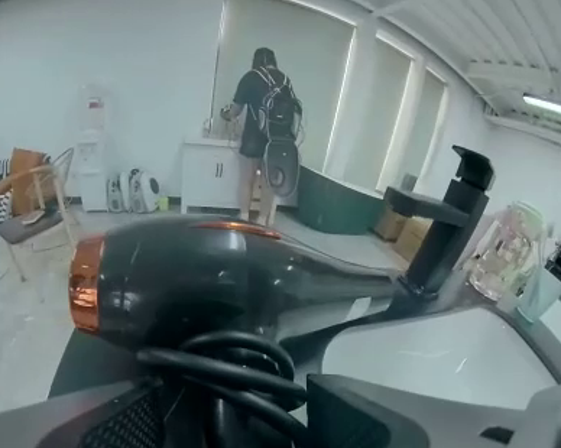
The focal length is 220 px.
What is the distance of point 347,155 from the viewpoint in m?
3.023

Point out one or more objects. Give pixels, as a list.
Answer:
- hair dryer [204, 283]

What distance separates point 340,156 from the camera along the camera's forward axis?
2991 mm

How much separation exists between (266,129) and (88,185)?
1.878m

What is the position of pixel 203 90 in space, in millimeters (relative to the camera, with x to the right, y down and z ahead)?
(-779, -1487, 2176)

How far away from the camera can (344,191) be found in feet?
7.763

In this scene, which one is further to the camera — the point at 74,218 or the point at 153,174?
the point at 153,174

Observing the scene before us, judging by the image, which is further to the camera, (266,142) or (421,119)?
(421,119)

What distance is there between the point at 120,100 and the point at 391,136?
3492 mm

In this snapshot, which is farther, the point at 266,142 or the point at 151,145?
the point at 151,145

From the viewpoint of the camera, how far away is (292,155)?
1.830m

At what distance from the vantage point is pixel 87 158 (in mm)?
1700

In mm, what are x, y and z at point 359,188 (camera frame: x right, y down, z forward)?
(997, -464, 2797)

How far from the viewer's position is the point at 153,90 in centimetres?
197.7

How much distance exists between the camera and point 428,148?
3.426 meters

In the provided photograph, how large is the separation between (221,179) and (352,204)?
4.713ft

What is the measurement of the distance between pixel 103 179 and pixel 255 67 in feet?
5.892

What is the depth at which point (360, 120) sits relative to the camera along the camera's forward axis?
289.8 cm
